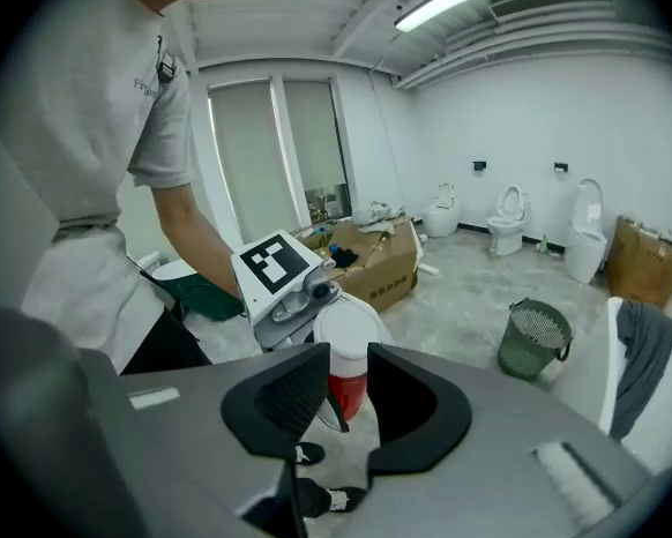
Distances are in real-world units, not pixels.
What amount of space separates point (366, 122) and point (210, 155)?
2108 mm

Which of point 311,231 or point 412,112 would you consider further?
point 412,112

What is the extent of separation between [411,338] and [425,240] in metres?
1.79

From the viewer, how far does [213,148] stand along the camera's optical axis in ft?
5.12

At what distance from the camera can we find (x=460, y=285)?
52.76 inches

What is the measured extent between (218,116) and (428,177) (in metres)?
3.30

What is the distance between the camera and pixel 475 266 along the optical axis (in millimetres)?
1527

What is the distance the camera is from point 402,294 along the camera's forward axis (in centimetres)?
136.0

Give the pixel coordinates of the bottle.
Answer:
(345, 368)

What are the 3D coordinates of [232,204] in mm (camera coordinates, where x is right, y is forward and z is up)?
(-1285, 1921, 772)

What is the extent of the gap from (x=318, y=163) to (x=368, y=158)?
0.74 meters

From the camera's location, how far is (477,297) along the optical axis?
1158 mm

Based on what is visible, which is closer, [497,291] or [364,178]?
[497,291]

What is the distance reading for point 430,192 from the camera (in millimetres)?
2747

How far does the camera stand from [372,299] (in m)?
1.18

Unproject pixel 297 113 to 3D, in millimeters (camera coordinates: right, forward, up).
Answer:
(-553, 1826, 2059)

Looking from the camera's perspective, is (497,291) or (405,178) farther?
(405,178)

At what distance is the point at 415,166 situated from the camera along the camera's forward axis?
2.58 meters
